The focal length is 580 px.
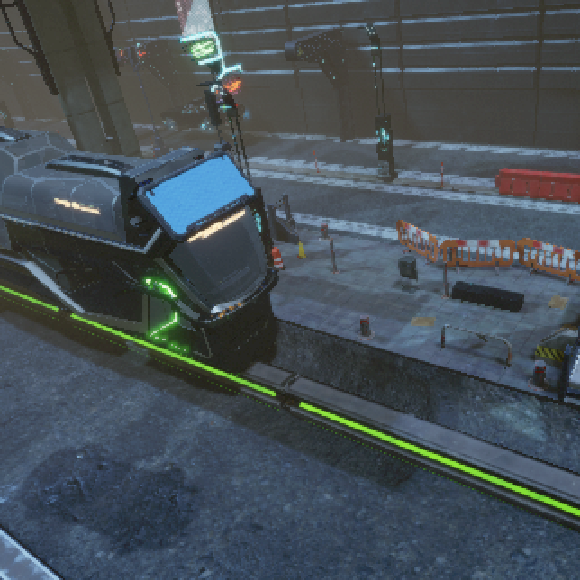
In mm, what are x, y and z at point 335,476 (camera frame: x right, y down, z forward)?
(1020, 4062, 12021)

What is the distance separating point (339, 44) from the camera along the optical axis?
89.1 ft

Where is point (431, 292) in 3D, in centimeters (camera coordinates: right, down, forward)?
(394, 15, 1573)

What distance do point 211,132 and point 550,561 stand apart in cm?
3054

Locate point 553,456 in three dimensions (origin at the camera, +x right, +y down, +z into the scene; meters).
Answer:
(5.38, 3.41, 11.08)

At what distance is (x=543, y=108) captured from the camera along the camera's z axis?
76.3ft

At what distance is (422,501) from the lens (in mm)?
11021

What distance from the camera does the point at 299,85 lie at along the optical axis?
30.2 metres

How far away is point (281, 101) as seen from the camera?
3169 centimetres

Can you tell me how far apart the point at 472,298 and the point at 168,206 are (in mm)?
7868

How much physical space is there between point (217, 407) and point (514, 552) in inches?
313

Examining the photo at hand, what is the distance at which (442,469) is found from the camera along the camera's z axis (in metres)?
11.4

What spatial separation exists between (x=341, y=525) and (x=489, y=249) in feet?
32.8

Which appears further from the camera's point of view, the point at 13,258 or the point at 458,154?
the point at 458,154

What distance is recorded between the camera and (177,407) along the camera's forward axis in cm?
1506

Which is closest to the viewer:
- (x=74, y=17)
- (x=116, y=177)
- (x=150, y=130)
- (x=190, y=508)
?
(x=190, y=508)

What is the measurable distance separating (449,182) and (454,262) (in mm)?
7093

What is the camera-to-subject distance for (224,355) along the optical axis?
45.6ft

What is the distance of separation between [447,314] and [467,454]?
4.60m

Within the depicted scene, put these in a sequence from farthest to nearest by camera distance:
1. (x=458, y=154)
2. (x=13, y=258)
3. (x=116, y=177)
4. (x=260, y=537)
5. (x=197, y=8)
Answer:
1. (x=197, y=8)
2. (x=458, y=154)
3. (x=13, y=258)
4. (x=116, y=177)
5. (x=260, y=537)

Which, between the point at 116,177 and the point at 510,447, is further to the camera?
the point at 116,177

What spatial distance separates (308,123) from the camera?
1228 inches

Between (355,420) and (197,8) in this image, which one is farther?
(197,8)
